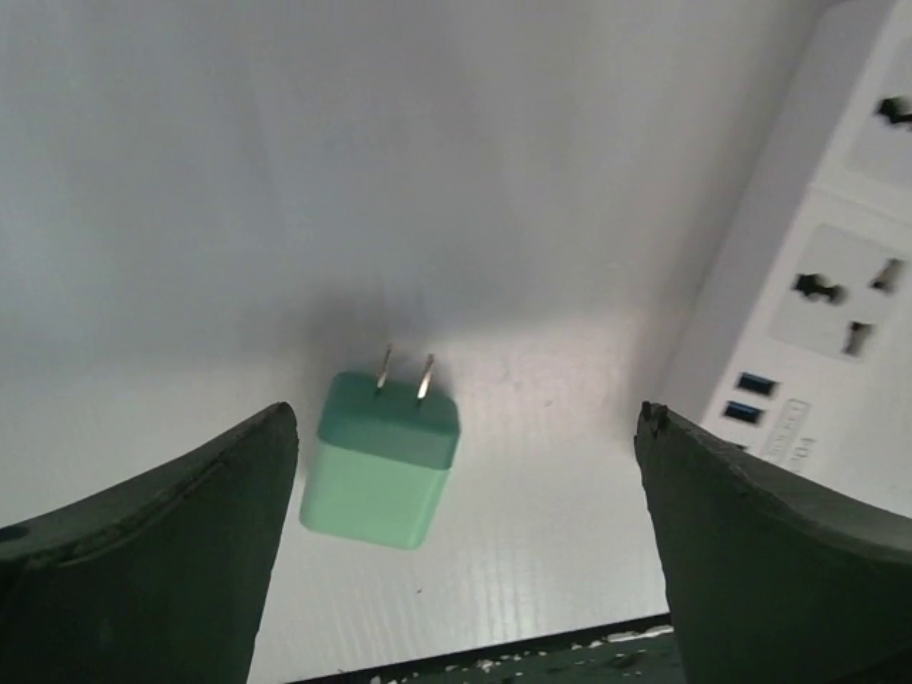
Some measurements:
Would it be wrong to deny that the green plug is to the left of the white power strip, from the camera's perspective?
yes
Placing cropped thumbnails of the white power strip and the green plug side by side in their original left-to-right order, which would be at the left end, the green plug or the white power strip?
the green plug
